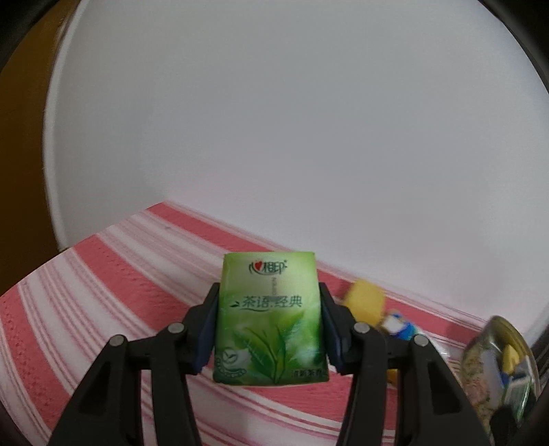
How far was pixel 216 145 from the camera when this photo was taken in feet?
1.149

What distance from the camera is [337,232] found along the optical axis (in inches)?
13.69

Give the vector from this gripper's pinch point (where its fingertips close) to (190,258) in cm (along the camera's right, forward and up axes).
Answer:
(-12.3, 15.8, -0.2)

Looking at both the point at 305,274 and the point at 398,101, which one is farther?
the point at 398,101

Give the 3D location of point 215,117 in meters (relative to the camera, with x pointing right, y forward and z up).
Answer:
(-0.108, 0.328, 0.206)

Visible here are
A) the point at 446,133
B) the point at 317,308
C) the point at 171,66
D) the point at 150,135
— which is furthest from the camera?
the point at 150,135

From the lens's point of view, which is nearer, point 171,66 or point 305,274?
point 305,274

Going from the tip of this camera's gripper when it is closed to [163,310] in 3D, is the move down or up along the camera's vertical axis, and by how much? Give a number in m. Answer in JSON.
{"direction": "down", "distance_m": 0.051}

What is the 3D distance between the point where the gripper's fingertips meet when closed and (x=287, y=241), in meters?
0.255

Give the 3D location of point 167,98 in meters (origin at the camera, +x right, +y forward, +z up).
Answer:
(-0.226, 0.333, 0.278)

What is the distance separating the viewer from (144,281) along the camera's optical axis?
22.4cm

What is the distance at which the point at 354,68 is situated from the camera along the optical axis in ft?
0.745

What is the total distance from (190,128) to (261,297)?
375 mm

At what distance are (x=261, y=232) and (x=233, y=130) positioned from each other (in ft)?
0.628

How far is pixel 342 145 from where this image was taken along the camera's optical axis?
0.289 m

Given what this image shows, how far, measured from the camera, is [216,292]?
105 millimetres

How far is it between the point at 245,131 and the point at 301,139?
9.6cm

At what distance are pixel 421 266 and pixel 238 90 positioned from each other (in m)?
0.445

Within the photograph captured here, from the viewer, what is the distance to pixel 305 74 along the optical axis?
0.255m

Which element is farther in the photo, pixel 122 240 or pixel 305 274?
pixel 122 240

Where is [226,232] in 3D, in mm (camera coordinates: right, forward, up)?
(-89, 376, 2)

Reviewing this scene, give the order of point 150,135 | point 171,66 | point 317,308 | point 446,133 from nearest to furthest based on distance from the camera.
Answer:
point 317,308 → point 446,133 → point 171,66 → point 150,135

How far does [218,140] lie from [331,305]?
345 millimetres

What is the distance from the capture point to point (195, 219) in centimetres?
38.8

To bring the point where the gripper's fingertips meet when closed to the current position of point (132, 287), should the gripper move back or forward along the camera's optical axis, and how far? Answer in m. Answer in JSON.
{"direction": "forward", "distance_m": 0.080}

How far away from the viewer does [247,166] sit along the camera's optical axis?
35.0cm

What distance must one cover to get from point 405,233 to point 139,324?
15.51 inches
